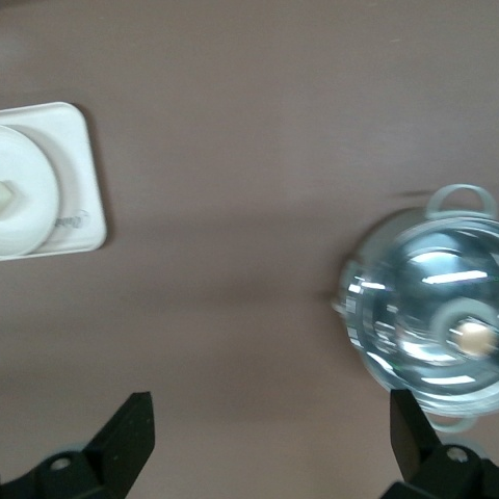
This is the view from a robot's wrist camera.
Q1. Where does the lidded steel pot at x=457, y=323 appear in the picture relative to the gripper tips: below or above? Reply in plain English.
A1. In the picture, the lidded steel pot at x=457, y=323 is above the gripper tips.

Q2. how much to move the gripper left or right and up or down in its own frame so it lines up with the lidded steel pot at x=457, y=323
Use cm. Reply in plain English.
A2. To line the gripper up with the lidded steel pot at x=457, y=323 in its own frame, it should move 18.3 cm right and 4.9 cm down.

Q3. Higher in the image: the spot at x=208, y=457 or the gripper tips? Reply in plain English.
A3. In the image, the gripper tips appear higher than the spot at x=208, y=457.

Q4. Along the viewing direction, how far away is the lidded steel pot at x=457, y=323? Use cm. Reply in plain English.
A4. Looking through the camera, the lidded steel pot at x=457, y=323 is about 42.9 cm away.

